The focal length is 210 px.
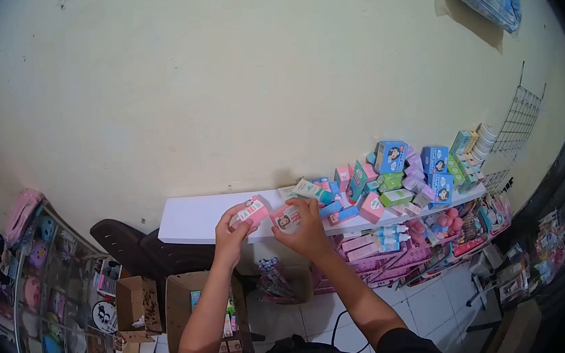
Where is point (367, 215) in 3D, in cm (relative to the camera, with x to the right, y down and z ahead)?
(22.6, 10.5, 51.9)

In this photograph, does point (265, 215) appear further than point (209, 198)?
No

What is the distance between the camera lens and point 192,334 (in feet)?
0.986

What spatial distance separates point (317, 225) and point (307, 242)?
0.042 metres

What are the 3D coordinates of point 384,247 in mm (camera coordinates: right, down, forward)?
(386, 272, 692)

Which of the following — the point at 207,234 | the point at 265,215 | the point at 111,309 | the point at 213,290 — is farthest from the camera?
the point at 111,309

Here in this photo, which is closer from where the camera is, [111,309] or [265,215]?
[265,215]

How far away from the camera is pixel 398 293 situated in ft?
3.991

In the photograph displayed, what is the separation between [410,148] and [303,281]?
1131 millimetres

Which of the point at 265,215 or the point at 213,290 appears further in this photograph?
the point at 265,215

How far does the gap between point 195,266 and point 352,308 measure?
79.8 centimetres

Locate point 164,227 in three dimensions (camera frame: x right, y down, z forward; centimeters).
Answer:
(-37.0, 16.8, 57.6)

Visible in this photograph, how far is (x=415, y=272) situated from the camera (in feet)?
3.818

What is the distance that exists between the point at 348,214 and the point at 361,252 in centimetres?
20.9

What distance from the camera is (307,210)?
437mm

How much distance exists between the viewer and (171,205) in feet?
1.971

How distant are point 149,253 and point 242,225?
2.411 feet

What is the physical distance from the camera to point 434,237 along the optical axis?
0.653 metres

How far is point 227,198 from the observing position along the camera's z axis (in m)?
0.664

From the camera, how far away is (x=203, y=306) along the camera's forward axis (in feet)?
1.137

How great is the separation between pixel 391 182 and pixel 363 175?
12.2 centimetres

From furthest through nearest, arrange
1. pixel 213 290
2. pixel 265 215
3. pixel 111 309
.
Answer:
pixel 111 309 → pixel 265 215 → pixel 213 290

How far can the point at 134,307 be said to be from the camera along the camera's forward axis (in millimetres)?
786
